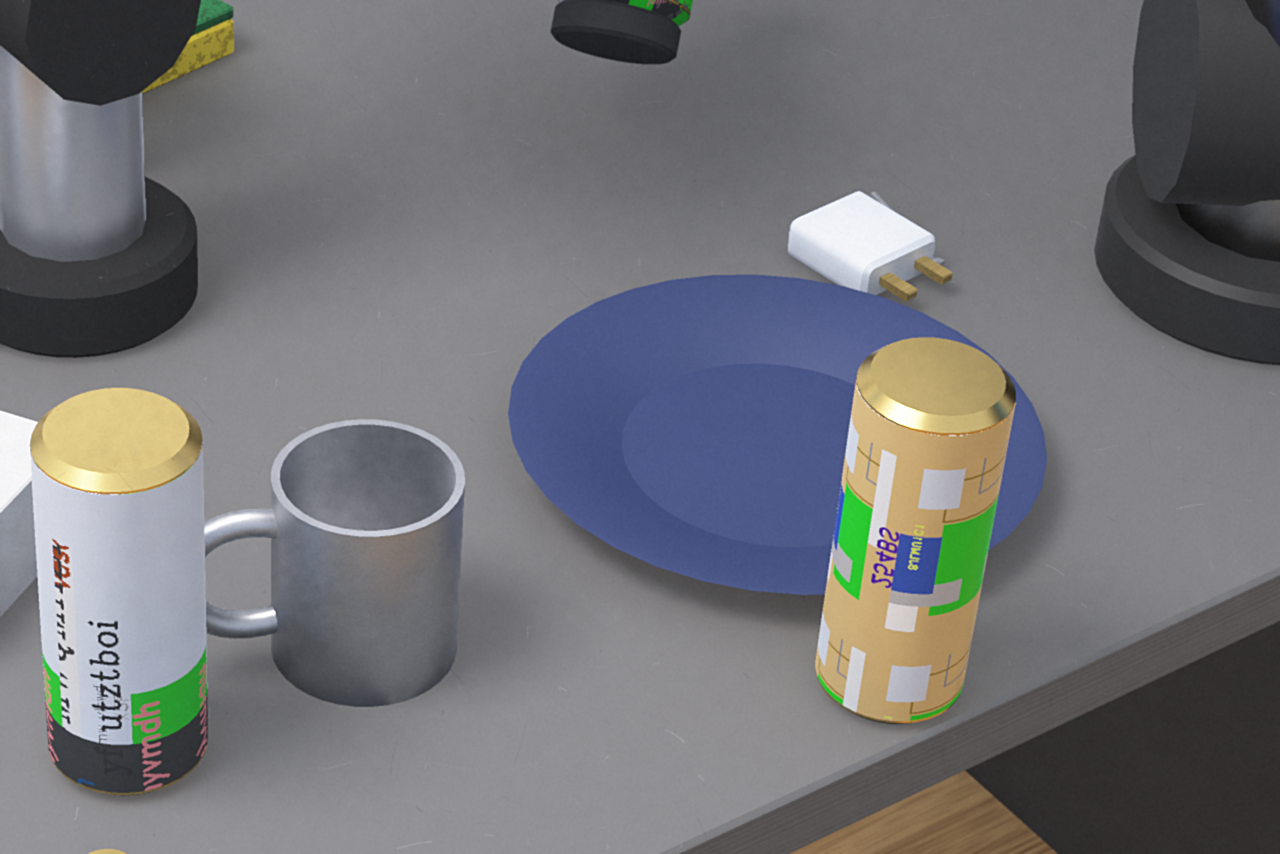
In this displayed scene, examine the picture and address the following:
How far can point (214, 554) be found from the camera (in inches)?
41.93

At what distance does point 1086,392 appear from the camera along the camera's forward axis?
3.911 ft

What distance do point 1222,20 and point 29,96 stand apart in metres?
0.471

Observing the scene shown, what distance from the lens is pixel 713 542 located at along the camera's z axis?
108.1cm

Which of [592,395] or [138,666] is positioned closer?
[138,666]

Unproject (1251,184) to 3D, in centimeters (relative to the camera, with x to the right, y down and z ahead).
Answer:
(25.1, -9.9, 118.6)

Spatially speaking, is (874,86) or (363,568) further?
(874,86)

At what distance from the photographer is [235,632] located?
1.001 metres

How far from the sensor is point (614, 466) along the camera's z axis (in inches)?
43.96

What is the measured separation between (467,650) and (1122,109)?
1.691 feet

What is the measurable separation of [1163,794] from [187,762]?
112.0 cm

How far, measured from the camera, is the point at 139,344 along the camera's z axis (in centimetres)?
116.5

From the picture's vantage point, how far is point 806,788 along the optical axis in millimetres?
988

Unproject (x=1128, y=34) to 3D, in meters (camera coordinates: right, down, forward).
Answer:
(0.245, -0.197, 1.450)

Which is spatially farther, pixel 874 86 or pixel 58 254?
pixel 874 86

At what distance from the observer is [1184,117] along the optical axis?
117.5 centimetres

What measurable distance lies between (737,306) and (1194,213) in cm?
20.2
